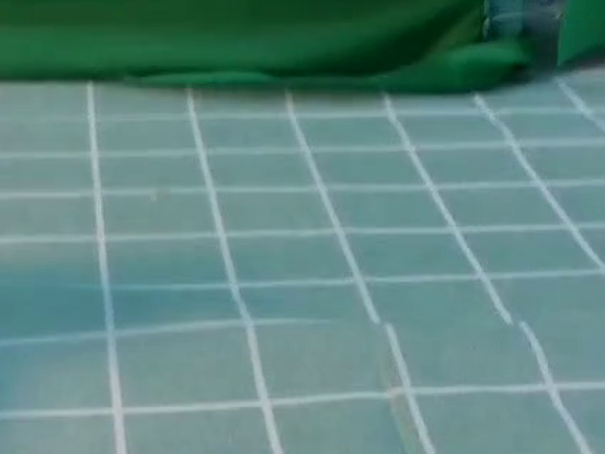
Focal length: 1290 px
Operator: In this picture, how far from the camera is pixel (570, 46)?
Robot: about 650 millimetres
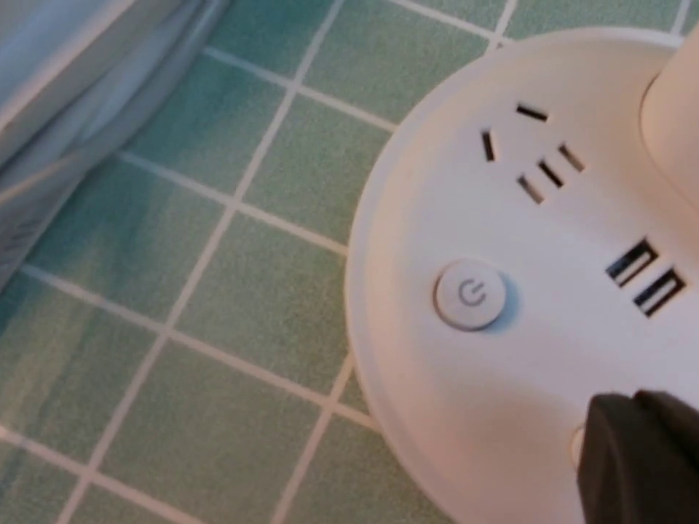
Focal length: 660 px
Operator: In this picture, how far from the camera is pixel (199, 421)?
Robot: about 165 millimetres
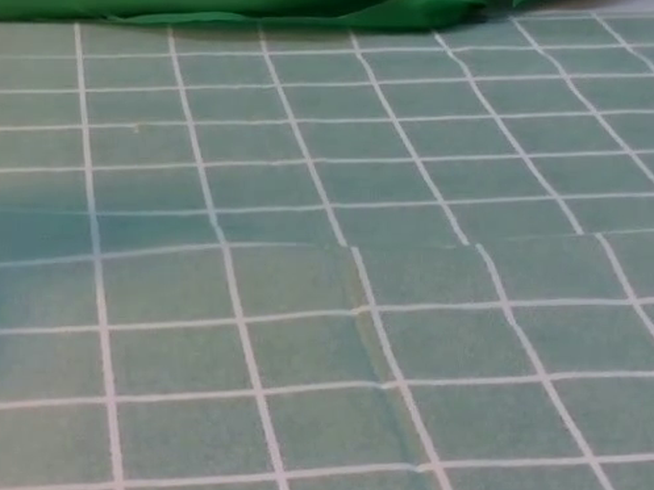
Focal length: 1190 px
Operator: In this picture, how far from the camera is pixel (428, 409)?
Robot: about 378 millimetres
